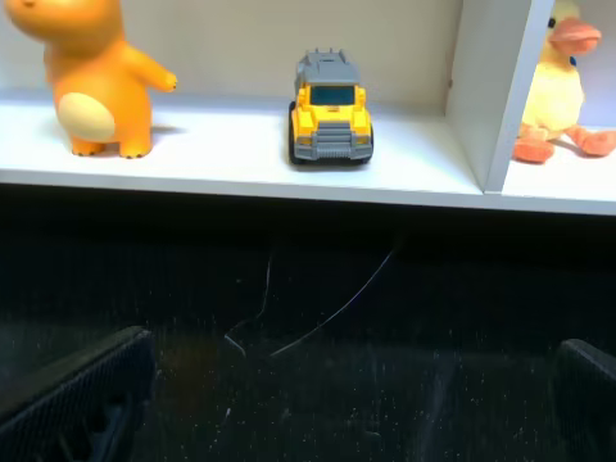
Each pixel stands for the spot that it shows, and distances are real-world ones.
[INFO] measured distance the spot at <547, 333> to the spot at <471, 40>: 24 centimeters.
[INFO] the spot at <489, 340> depth: 29 centimeters.
[INFO] camera-nearest of the spot at <343, 225> and the spot at <439, 413>: The spot at <439, 413>.
[INFO] the spot at <280, 290> z distance from camera: 34 centimeters.
[INFO] the spot at <3, 77> depth estimate: 49 centimeters.
[INFO] range to the spot at <471, 40>: 34 centimeters.
[INFO] Distance (the spot at <343, 225>, the spot at <439, 413>): 21 centimeters.
[INFO] d(the spot at <3, 77>, the spot at <489, 340>): 57 centimeters.
